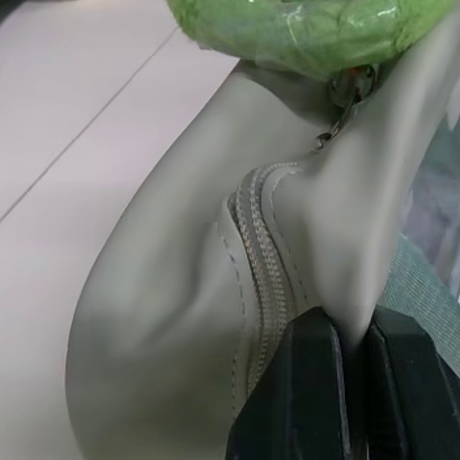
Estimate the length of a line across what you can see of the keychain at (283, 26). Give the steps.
Real size ≈ 6.4 cm
Edges: (180, 26), (433, 26)
Size in pixels = 433 − 180 = 253 px
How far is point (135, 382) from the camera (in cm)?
11.7
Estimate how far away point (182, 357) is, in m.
0.11
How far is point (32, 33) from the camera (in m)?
0.45
